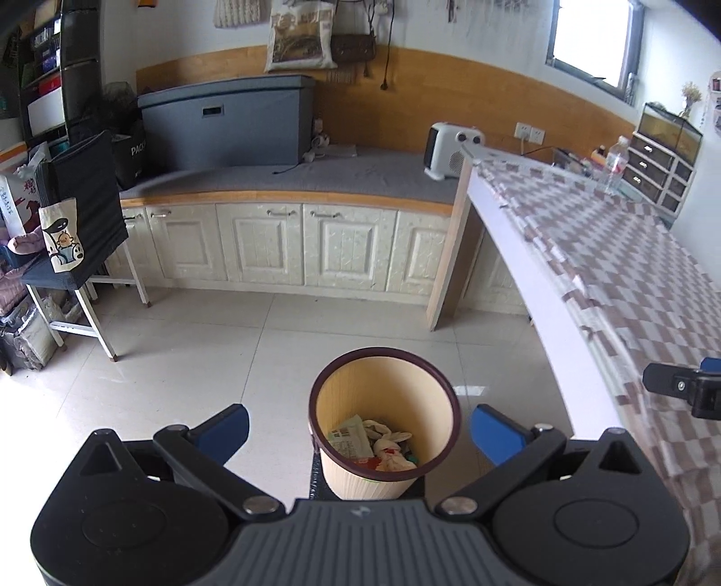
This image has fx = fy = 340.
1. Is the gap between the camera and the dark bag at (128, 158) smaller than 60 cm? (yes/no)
No.
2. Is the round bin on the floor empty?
No, there is some trash inside it.
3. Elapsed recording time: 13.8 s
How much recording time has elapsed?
13.8 seconds
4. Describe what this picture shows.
A robot gripper with blue-padded fingers faces a round bin holding some trash, in a tiled room with pale cabinets, a folding chair and a cloth-covered table.
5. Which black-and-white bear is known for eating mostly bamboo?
The giant panda is known for eating mostly bamboo.
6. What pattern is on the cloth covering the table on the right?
A checkered pattern
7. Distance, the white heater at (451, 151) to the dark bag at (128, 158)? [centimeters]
The white heater at (451, 151) and the dark bag at (128, 158) are 134.9 cm apart.
